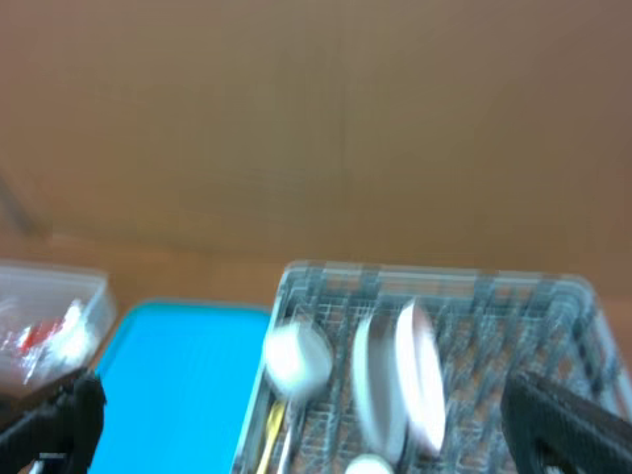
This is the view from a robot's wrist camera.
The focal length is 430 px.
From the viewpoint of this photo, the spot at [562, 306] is 705 millimeters away.
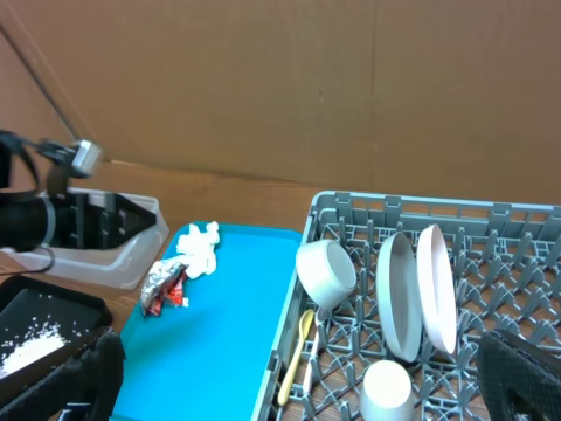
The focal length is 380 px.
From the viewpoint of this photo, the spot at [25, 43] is 930 millimeters away.
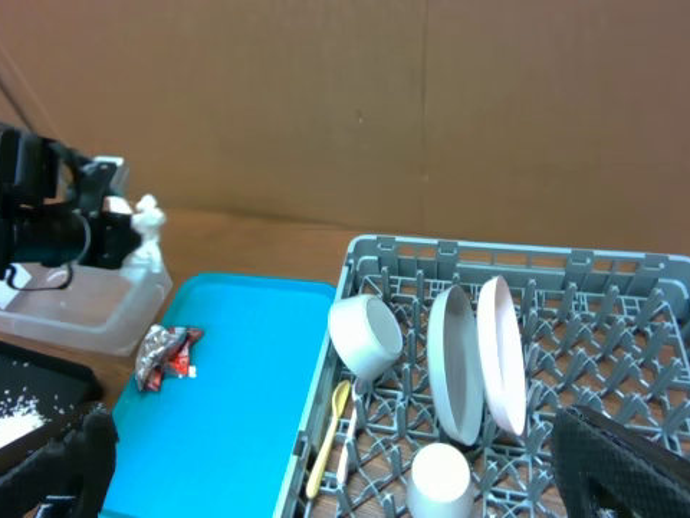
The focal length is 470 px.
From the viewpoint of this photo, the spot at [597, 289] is 703 millimeters away.
